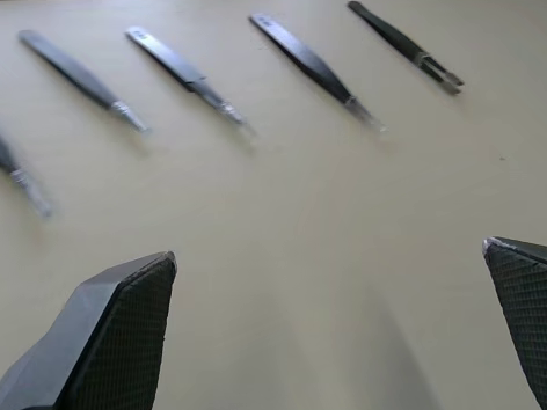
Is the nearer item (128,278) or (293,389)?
(128,278)

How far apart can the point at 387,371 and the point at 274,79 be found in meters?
0.167

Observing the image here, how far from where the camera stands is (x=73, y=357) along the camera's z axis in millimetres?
61

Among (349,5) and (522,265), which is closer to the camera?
(522,265)

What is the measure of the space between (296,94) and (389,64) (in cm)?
7.1

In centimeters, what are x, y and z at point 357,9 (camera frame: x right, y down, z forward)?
(5.7, -13.2, 30.9)

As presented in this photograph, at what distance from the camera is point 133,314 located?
0.077 metres

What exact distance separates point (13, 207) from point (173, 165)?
62 millimetres

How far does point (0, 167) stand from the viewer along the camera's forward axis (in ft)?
0.605

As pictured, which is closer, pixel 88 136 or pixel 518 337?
pixel 518 337

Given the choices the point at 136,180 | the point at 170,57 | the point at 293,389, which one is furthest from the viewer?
the point at 170,57

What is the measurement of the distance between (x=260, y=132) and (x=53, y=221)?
0.096 meters

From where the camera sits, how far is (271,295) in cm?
15.3

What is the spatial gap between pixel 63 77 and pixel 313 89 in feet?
0.419

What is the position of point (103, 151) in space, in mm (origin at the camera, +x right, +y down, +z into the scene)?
(-72, -23, 198)

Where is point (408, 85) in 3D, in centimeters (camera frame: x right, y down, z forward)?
(7.6, -6.7, 25.6)

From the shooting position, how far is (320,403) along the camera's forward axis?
5.07 inches

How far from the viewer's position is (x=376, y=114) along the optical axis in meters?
0.234

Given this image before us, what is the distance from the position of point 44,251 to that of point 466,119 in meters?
0.204

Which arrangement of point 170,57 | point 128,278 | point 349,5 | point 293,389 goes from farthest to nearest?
1. point 349,5
2. point 170,57
3. point 293,389
4. point 128,278

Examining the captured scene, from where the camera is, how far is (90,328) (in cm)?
6.6

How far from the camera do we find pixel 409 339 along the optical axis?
144 millimetres

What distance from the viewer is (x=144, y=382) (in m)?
0.080
